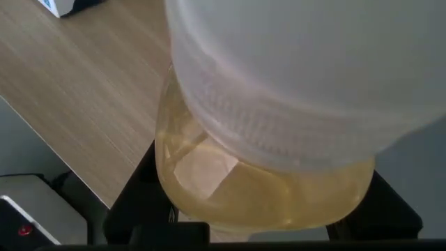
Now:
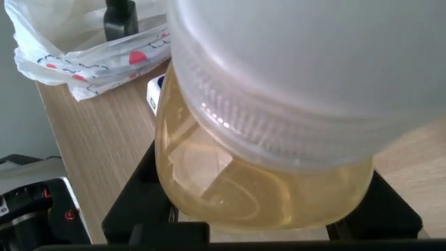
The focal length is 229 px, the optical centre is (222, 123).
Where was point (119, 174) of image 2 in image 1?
[17, 45]
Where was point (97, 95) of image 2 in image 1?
out of view
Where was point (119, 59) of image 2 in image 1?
out of view
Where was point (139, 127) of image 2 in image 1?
[28, 10]
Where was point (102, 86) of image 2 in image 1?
out of view
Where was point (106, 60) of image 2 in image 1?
out of view
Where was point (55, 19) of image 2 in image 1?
out of view
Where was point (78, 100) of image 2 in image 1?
out of view
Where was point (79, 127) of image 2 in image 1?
out of view
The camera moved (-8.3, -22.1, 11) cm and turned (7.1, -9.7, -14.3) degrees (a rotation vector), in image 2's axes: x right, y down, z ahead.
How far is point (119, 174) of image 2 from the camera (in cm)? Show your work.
In image 1: (17, 45)
Lens distortion: small
Corrected for the turn = (17, 45) rotated by (-7.1, 9.7, 14.3) degrees = (102, 46)
Disparity in y = 46 - 174 = -128 px
Pixels from centre = 46 - 123 = -77 px
Depth = (focal length * move down - pixels from centre * move ahead) / disparity = (229 * (-22.1) - (-77) * 11) / (-128) = (-5060.9 - (-847)) / (-128) = -4213.9 / (-128) = 32.9 cm
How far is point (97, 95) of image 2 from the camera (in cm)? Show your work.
In image 1: out of view, so can't triangulate
Depth by eye ~ 37.0 cm
